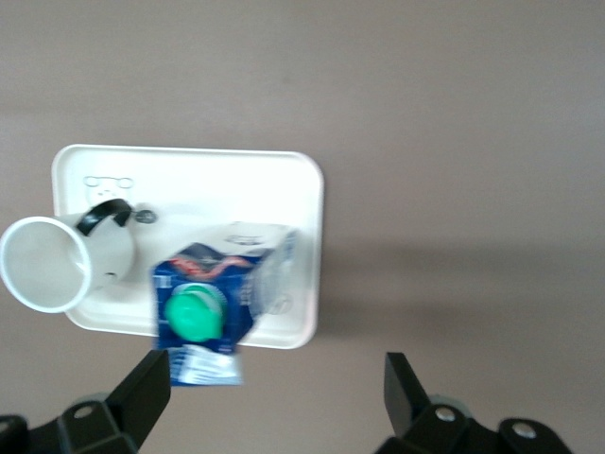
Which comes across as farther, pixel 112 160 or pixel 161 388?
pixel 112 160

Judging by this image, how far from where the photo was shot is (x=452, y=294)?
0.395m

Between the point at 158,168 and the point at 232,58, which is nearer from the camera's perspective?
the point at 232,58

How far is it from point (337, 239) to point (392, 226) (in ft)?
0.198

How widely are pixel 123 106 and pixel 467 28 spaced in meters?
0.369

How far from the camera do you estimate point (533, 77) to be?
352 millimetres

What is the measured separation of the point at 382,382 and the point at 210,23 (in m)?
0.437

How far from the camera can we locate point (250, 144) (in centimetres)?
39.4

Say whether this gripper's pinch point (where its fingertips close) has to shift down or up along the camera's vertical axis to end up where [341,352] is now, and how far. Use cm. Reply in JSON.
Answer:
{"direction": "down", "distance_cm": 8.2}

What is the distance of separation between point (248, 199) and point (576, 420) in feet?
1.431

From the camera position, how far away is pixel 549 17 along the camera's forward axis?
13.51 inches

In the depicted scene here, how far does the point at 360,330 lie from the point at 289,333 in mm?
80

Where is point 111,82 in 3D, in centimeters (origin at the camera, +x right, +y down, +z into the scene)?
(-21.5, -16.2, 40.2)

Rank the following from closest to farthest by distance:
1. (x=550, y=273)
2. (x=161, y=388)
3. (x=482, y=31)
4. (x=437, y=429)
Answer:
(x=437, y=429)
(x=161, y=388)
(x=482, y=31)
(x=550, y=273)

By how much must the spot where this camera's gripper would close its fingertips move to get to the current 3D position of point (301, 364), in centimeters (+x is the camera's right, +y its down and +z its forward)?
(0.6, 10.0, 26.4)

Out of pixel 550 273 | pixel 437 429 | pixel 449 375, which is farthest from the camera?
pixel 449 375

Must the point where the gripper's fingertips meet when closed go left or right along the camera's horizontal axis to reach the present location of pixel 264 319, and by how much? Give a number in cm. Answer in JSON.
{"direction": "left", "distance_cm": 3.6}

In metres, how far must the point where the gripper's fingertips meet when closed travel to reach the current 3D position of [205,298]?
0.076

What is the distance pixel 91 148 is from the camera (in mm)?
414

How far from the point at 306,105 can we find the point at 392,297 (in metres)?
0.226

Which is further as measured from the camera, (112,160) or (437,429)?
(112,160)

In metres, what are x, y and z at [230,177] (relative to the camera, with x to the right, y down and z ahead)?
(-0.082, -0.056, 0.402)

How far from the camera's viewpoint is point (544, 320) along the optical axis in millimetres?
387

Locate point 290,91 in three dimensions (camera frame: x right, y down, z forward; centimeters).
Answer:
(-1.5, -14.3, 38.1)

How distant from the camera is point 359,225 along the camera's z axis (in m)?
0.395

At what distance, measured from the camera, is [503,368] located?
1.315 feet

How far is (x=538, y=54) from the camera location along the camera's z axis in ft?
1.145
